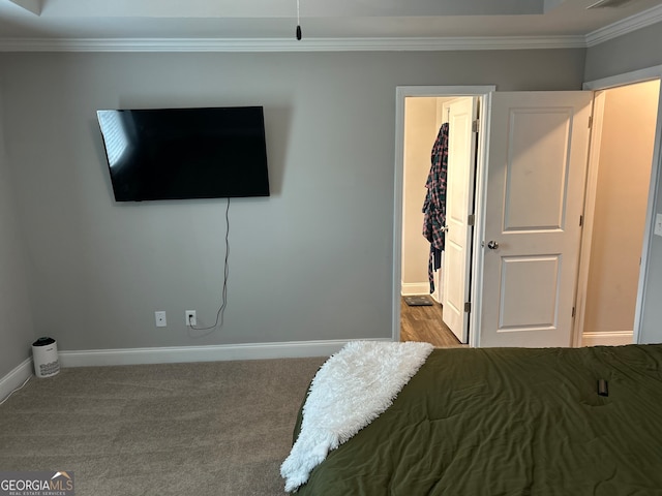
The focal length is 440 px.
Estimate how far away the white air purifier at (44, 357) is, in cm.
333.4
